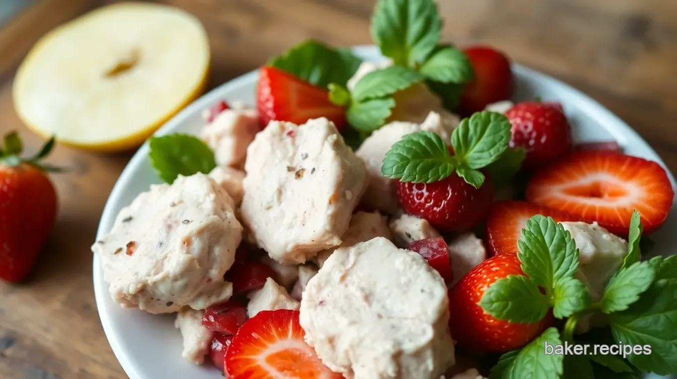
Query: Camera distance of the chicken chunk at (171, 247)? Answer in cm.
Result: about 25.4 cm
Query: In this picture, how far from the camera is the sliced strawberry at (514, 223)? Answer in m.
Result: about 0.269 m
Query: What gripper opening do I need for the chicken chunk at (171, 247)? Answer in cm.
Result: about 4.5 cm
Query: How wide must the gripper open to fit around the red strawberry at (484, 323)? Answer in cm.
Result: about 2.7 cm
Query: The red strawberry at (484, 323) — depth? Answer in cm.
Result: about 23.9 cm
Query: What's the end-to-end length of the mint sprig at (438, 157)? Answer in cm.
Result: about 4.0 cm
